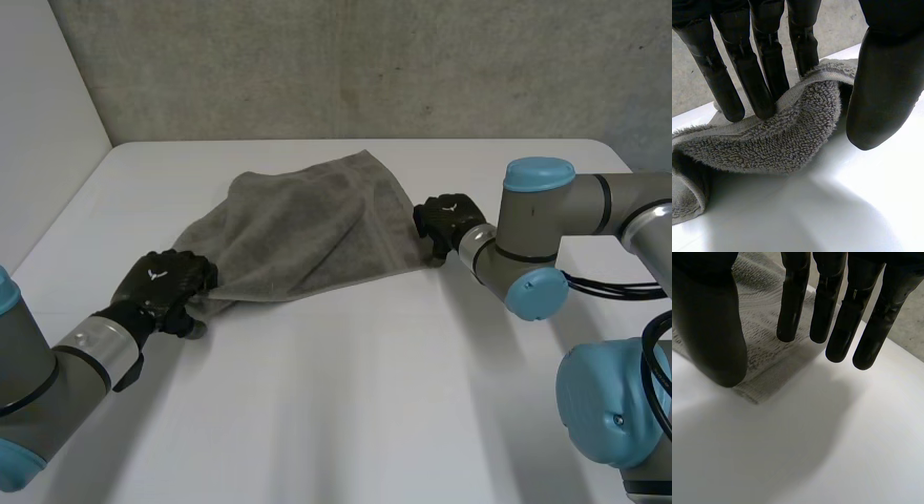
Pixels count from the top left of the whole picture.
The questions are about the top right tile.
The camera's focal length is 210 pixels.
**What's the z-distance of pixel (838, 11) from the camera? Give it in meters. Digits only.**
0.777

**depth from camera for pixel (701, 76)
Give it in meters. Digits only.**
0.613

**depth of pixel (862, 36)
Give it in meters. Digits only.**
0.861

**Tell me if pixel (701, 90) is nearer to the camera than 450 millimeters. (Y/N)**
N

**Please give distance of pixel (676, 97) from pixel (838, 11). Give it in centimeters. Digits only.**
63.8

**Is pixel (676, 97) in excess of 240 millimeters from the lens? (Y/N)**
Y

